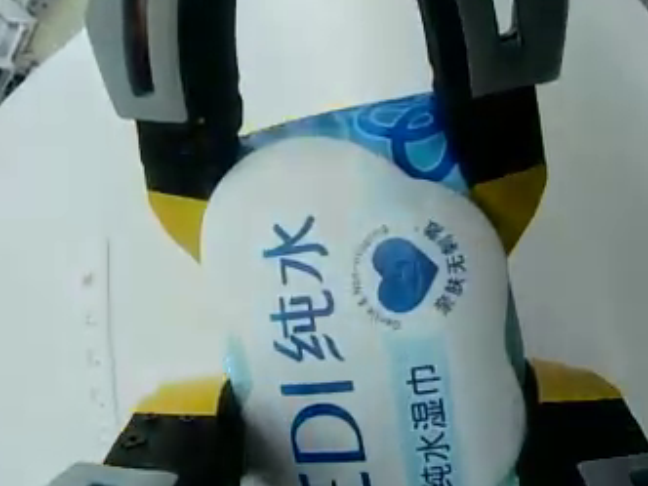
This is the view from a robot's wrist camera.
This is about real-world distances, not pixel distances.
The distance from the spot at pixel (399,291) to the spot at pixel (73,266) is 445 mm.
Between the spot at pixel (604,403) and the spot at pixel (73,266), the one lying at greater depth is the spot at pixel (73,266).
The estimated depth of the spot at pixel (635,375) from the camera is 195 mm.
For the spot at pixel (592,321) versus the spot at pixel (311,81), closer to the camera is the spot at pixel (592,321).
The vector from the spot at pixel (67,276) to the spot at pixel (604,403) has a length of 496 mm.
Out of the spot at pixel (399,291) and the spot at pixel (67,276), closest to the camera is the spot at pixel (399,291).
